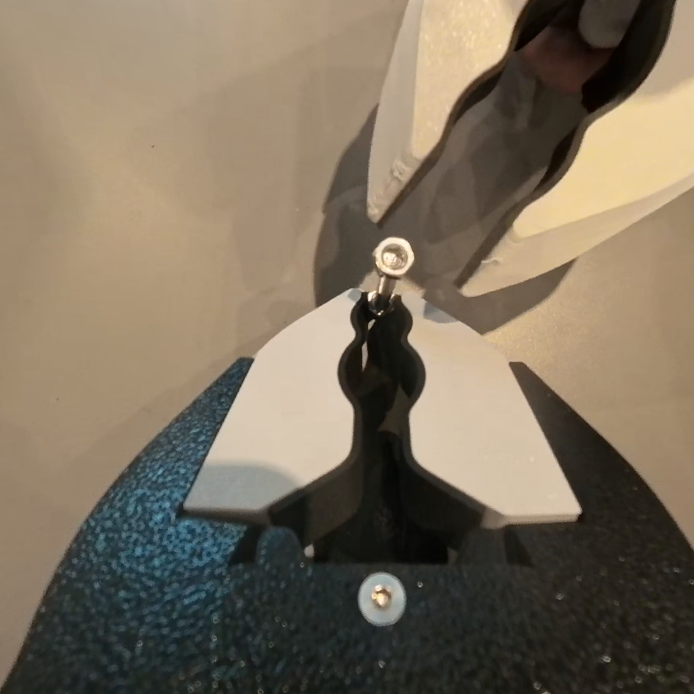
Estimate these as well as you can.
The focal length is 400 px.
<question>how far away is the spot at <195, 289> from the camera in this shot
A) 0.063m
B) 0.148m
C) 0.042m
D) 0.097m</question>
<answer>B</answer>
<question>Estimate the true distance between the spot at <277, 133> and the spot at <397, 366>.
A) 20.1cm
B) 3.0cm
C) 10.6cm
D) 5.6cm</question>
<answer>C</answer>
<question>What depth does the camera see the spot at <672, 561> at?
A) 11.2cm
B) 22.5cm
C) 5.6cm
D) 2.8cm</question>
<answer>C</answer>
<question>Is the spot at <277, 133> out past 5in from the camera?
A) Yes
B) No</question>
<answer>A</answer>
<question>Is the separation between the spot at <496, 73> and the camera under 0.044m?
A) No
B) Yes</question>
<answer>A</answer>
